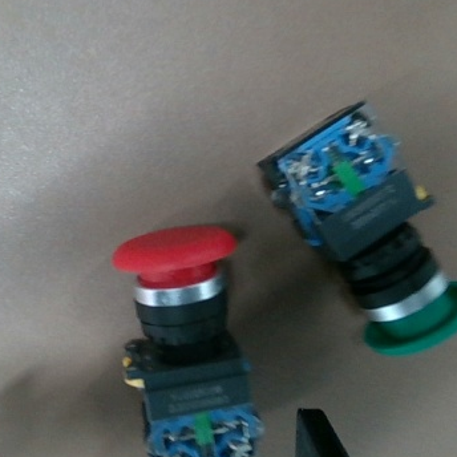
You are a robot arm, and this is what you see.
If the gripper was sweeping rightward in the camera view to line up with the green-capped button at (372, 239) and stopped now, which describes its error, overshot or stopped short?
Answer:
stopped short
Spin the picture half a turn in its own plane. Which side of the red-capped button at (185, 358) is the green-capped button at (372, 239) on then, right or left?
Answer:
left
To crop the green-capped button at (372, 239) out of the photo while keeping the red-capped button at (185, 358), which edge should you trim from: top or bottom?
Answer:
top
